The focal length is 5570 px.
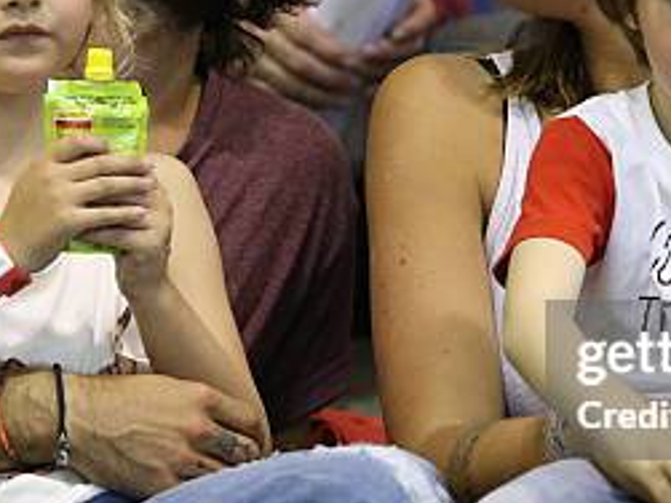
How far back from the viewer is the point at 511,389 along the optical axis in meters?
5.04

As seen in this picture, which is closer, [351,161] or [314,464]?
[314,464]

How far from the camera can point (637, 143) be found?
4.59 metres

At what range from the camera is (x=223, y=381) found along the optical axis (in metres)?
4.74

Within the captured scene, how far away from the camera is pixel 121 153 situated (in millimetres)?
4482

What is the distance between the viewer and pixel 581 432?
4363mm

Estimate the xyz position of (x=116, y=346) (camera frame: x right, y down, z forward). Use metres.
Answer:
(-0.19, 0.08, 4.81)

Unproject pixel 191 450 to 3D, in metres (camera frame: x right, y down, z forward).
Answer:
(-0.12, 0.16, 4.59)

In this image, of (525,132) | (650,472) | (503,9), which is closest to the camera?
(650,472)

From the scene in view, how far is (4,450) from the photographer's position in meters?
4.60

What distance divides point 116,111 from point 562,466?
46 cm

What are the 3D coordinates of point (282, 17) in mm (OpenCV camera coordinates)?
(-59, -259, 6163)

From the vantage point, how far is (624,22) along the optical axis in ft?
15.5

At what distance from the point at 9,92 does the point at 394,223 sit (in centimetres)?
46

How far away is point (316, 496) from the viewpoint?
4393 millimetres

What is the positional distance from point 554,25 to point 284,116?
12.2 inches

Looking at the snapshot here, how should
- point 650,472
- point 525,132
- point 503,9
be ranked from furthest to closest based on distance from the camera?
point 503,9 > point 525,132 > point 650,472

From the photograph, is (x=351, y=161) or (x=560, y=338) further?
(x=351, y=161)

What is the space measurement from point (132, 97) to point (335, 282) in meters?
0.98

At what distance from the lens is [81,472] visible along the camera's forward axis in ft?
15.2

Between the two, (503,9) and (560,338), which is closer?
(560,338)

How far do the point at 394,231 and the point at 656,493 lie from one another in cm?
93

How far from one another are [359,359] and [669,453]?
2.24 metres
